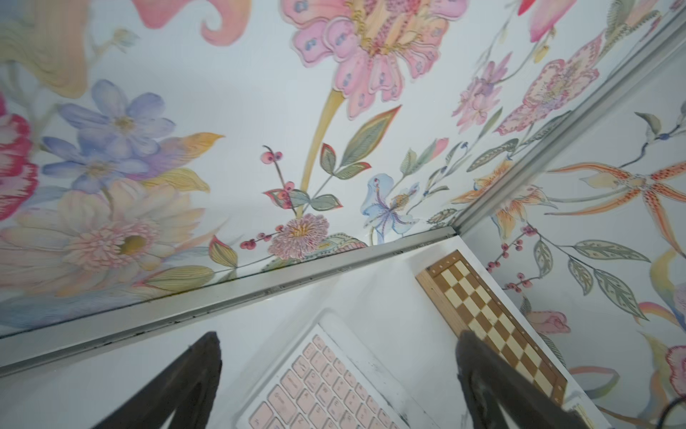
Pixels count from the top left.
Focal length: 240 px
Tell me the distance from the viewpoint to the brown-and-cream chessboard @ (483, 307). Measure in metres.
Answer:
0.400 metres
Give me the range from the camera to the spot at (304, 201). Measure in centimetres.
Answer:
28.5 centimetres
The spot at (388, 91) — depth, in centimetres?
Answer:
22.8 centimetres
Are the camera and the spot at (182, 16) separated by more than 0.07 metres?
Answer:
yes
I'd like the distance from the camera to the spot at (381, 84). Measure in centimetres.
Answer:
21.8 centimetres
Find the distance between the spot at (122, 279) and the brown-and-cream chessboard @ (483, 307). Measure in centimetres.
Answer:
48.4 centimetres
